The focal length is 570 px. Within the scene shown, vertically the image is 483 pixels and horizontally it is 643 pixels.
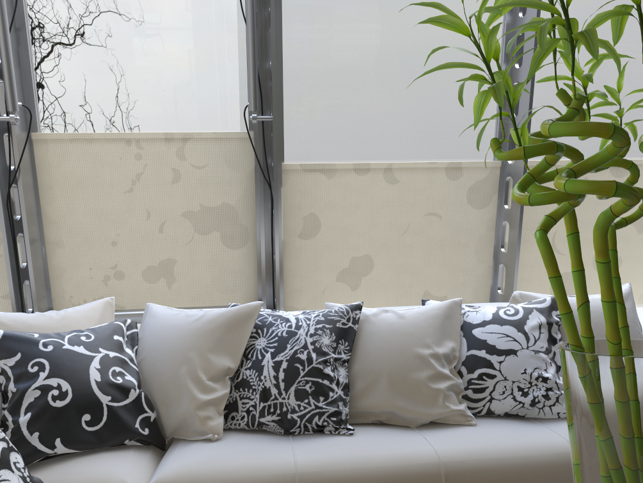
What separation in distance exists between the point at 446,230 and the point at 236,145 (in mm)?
1483

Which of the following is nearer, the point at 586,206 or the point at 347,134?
the point at 347,134

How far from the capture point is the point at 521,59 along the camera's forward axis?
3614 mm

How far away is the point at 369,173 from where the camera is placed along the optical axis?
3.63 m

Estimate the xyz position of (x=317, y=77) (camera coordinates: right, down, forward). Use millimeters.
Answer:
(-24, -1017, 3516)

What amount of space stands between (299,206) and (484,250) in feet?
4.26

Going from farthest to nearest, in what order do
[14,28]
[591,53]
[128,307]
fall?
[128,307], [14,28], [591,53]

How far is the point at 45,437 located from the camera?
177 centimetres

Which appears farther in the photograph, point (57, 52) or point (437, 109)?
point (437, 109)

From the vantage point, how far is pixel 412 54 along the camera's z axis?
355cm

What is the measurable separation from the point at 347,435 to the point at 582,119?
1380 mm

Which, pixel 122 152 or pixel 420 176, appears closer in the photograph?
pixel 122 152

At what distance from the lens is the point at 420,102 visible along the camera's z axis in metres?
3.63

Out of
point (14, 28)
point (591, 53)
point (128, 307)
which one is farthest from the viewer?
point (128, 307)

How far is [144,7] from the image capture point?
3.31 m

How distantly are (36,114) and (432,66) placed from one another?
7.94 ft

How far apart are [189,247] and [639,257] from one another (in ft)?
10.2

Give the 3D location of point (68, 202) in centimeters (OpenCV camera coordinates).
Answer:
(-154, -24, 345)

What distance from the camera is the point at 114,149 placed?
3.41 meters

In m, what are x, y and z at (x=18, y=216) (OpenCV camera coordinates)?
(-1.83, -0.15, 3.42)

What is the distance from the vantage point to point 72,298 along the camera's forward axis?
360 cm

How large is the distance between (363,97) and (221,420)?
2284 mm

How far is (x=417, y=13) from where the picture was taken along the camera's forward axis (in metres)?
3.50
